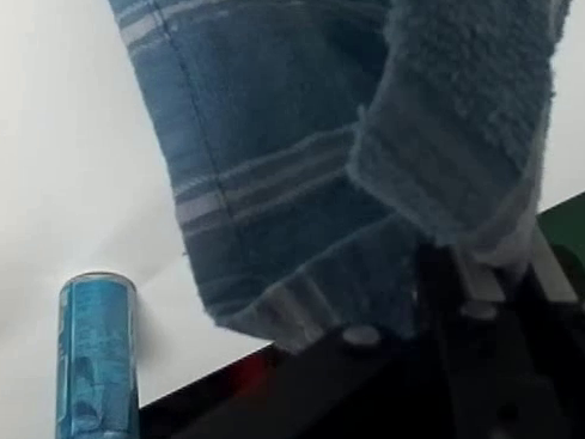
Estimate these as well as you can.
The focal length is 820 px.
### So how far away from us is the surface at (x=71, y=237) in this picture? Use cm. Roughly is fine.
69 cm

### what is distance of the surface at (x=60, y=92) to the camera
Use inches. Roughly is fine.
22 in

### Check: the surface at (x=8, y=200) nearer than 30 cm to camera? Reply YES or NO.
NO

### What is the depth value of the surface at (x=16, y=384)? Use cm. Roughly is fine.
87 cm

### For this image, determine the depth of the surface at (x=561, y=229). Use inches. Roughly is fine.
45 in

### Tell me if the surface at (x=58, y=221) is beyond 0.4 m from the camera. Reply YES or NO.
YES

